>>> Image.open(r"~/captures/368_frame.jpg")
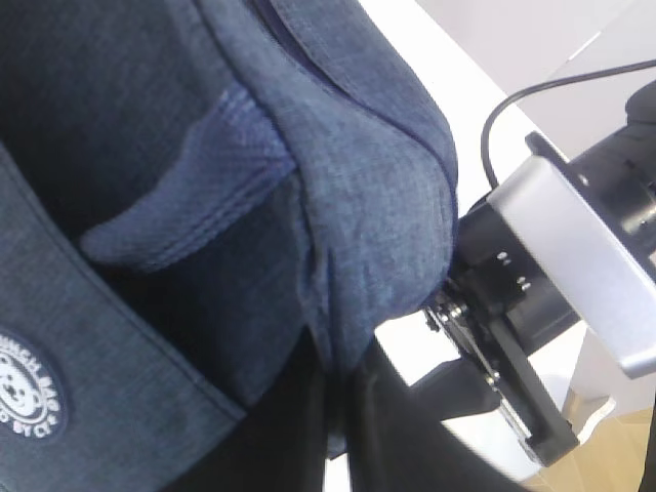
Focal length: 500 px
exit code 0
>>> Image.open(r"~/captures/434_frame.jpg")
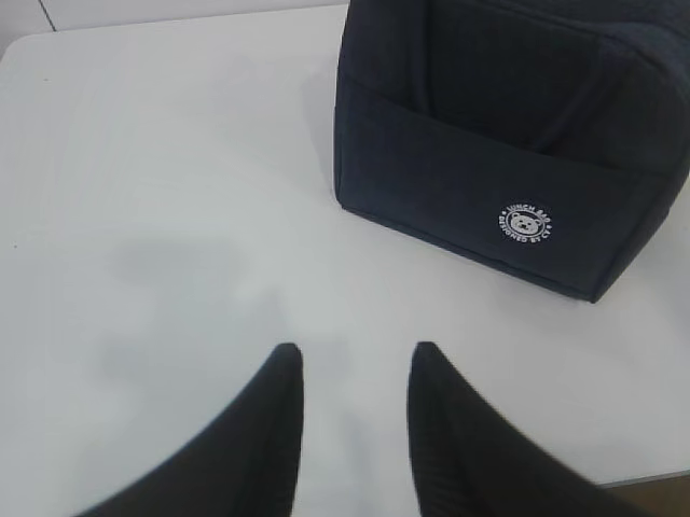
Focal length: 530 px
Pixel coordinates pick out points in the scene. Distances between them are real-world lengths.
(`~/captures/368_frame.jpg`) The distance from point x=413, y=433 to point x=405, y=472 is 0.010 m.
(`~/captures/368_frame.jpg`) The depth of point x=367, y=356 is 0.097 m.
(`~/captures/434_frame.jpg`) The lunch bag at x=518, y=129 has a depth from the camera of 0.293 m.
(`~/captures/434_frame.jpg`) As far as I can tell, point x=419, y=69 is 0.291 m from the camera.
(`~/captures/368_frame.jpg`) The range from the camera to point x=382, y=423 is 0.077 m.
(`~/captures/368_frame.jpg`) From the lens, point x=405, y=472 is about 0.065 m away.
